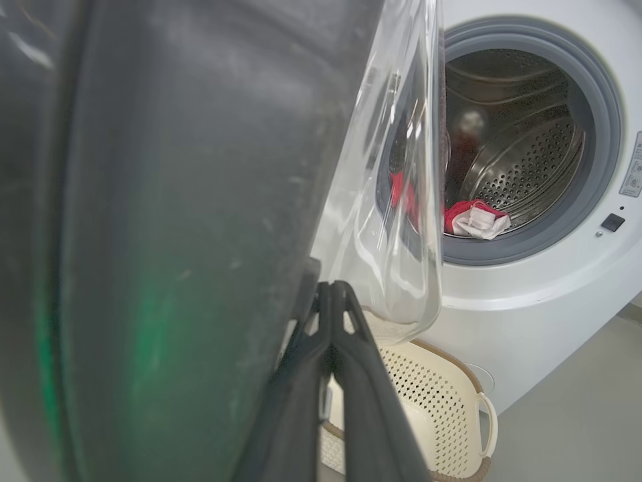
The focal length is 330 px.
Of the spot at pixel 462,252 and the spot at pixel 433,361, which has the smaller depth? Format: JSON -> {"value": "spot at pixel 462,252"}
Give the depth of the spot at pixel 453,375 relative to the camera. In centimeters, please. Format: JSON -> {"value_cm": 62}
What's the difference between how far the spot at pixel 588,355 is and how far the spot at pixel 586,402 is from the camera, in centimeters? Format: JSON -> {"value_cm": 14}
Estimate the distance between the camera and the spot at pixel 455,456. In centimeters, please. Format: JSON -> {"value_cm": 55}
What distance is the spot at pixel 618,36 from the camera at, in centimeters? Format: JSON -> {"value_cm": 34}
